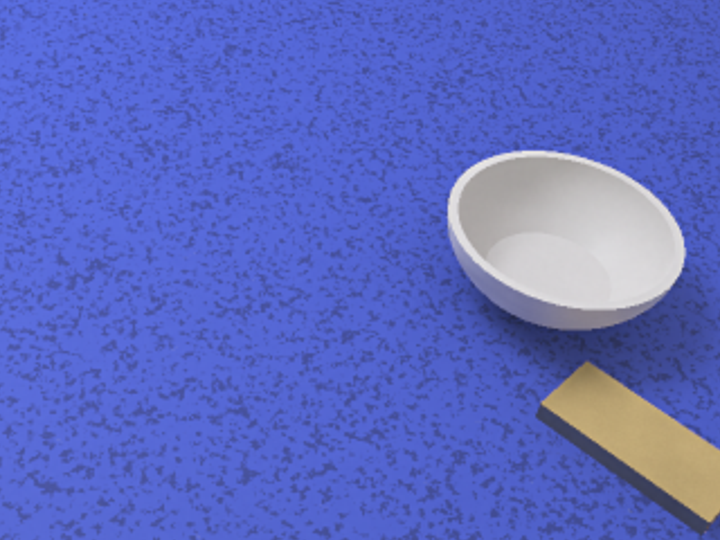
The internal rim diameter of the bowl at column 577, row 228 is 9.1 cm.
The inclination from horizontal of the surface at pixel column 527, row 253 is 0 deg.
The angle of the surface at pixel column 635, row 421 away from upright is 90 deg.
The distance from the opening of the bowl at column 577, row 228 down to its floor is 2.9 cm.
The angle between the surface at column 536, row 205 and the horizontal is 49 deg.
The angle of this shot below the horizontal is 43 deg.
